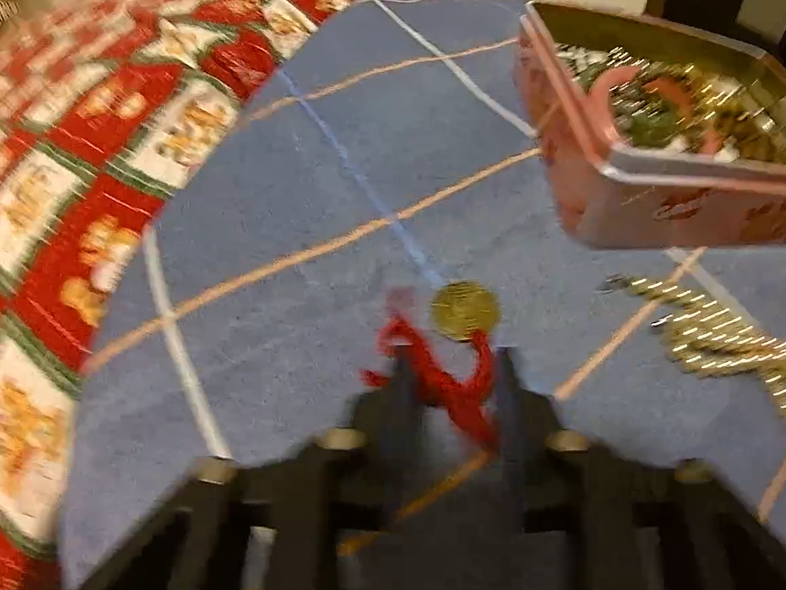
The real-world width of the gold medallion is close to 2.4 centimeters.
The estimated depth of the gold medallion from the camera is 13.8 centimeters.
